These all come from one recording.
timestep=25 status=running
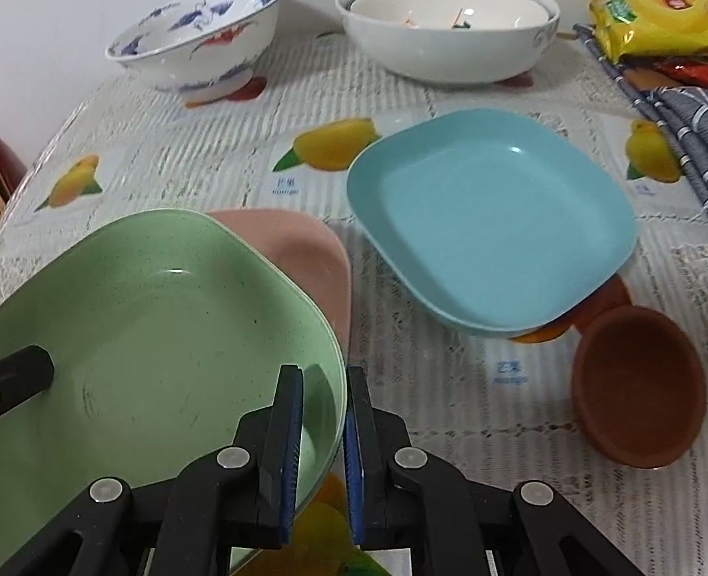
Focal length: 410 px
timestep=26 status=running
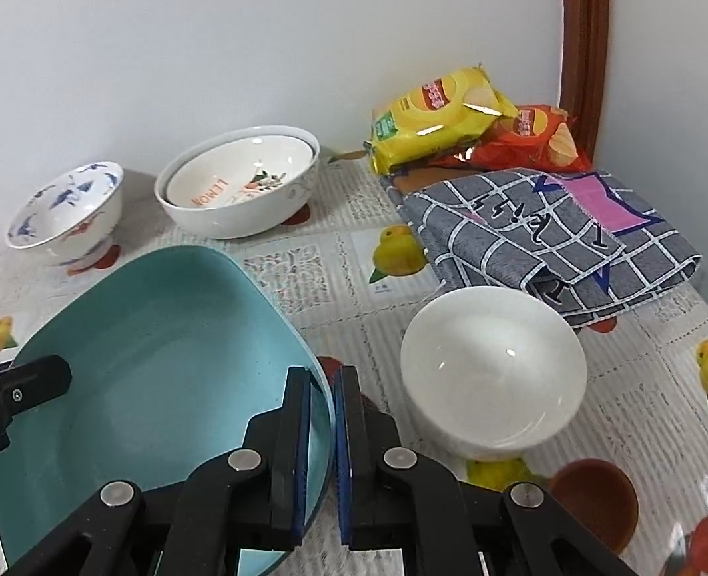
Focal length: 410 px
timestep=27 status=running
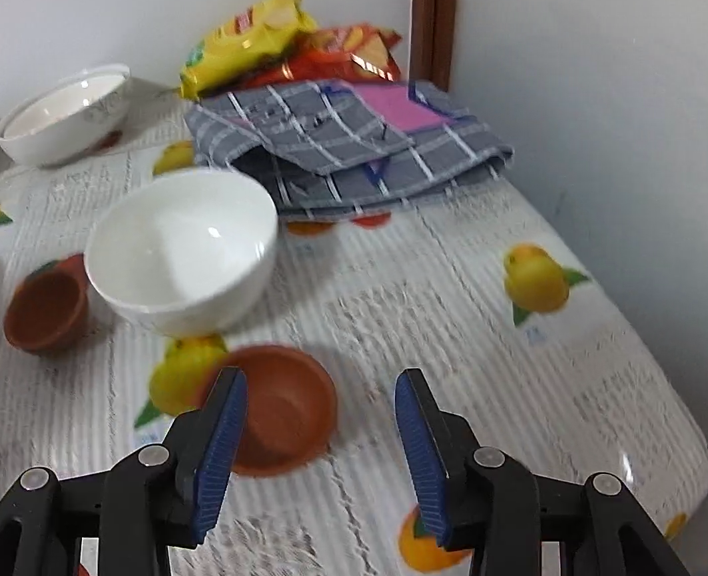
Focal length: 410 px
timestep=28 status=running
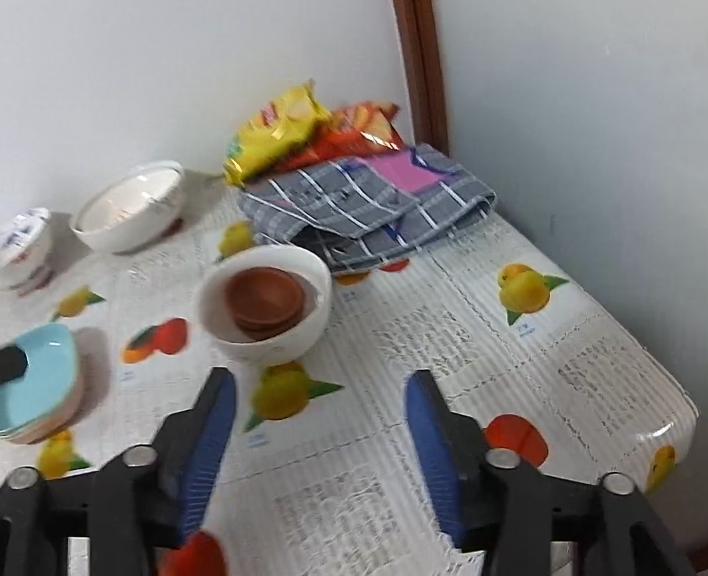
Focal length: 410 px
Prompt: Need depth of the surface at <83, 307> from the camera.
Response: approx. 45.8 centimeters

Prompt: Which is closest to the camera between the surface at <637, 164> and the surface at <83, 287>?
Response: the surface at <637, 164>

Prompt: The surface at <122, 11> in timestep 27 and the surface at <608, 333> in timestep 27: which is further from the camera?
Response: the surface at <122, 11> in timestep 27

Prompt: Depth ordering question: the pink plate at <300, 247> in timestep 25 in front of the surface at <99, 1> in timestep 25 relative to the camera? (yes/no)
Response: yes

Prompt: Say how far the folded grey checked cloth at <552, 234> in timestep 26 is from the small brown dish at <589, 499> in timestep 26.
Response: approx. 24.7 centimeters

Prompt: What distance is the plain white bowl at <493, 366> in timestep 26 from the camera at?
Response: approx. 29.2 centimeters

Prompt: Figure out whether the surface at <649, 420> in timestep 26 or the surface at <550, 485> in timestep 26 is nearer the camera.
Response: the surface at <550, 485> in timestep 26

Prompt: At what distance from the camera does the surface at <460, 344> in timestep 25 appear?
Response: approx. 18.6 centimeters

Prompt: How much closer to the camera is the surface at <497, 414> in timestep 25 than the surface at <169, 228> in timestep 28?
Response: 40.2 centimeters

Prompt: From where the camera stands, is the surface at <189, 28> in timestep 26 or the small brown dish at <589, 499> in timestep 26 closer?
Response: the small brown dish at <589, 499> in timestep 26

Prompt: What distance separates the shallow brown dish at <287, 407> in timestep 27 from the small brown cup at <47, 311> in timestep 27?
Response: approx. 19.2 centimeters

